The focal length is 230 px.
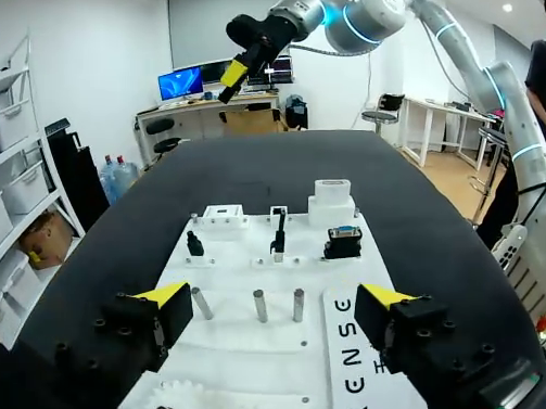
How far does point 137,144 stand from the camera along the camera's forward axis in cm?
226.2

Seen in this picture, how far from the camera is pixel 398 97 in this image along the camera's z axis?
64.53 inches

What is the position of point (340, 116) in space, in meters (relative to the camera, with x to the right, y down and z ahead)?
(0.883, -1.151, 2.756)

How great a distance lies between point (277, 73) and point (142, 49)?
175.9 centimetres

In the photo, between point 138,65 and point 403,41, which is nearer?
point 403,41

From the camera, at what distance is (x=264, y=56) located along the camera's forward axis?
328 millimetres

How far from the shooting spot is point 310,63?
244.8 centimetres

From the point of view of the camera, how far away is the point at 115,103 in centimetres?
180.4

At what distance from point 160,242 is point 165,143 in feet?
6.270

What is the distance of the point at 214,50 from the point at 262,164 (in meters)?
2.995

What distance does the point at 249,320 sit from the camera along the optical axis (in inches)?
7.31

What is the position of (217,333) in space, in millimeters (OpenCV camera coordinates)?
(-48, 113, 174)

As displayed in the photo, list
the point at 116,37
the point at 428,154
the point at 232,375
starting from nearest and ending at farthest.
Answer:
the point at 232,375, the point at 116,37, the point at 428,154

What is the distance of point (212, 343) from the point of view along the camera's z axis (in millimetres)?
165

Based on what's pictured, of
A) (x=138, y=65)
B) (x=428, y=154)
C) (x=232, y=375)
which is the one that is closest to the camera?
(x=232, y=375)

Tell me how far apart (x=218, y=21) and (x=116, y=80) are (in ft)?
5.336

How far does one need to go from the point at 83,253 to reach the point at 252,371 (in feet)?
1.066

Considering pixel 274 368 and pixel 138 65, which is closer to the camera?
pixel 274 368

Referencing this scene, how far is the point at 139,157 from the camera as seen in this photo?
2323 mm

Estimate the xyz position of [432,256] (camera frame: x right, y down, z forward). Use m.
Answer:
(0.199, 0.066, 0.230)

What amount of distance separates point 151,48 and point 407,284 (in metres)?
3.332

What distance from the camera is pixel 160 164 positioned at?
0.581m

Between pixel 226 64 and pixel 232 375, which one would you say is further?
pixel 226 64
